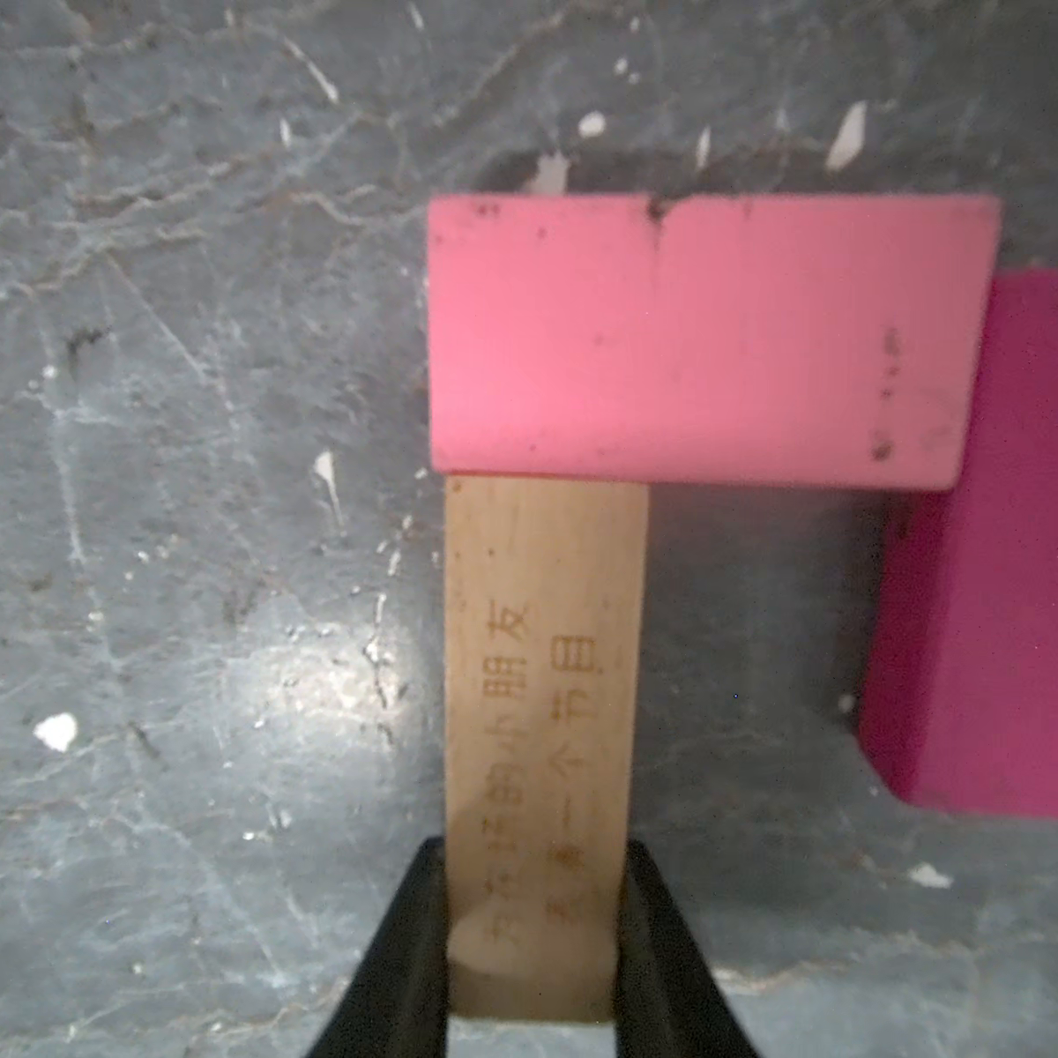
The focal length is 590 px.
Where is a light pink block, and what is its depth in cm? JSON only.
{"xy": [702, 339], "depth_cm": 6.5}
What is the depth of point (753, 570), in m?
0.085
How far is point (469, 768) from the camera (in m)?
0.078
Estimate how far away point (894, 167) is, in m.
0.073
